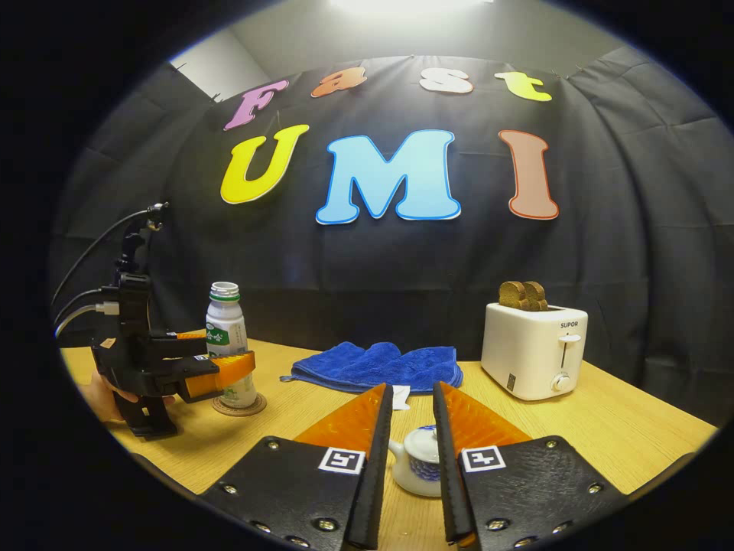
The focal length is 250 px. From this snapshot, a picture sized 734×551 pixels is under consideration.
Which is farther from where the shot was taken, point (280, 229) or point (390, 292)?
point (280, 229)

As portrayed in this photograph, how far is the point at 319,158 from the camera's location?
625 millimetres

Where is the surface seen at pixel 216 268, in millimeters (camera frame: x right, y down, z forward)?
(-470, -26, 649)

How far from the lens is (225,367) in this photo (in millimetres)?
208

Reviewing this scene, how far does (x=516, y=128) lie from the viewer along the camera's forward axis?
0.493 metres

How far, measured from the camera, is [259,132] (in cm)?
69.4

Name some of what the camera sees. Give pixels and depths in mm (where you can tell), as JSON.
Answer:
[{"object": "lidded teapot", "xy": [420, 459], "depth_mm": 128}, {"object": "table", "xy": [603, 428]}]

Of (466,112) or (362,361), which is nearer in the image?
(362,361)

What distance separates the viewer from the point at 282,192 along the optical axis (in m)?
0.634

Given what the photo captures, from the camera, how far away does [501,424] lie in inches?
2.96

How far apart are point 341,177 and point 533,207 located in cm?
50.5

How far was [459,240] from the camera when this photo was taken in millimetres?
519

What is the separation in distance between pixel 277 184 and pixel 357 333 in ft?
1.706

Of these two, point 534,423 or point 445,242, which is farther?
point 445,242

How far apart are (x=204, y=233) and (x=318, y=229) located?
0.425 m

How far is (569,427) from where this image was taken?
0.534 ft

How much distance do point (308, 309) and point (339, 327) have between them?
0.098 m

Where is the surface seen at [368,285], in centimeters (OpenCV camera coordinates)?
(0.2, 2.5, 56.7)
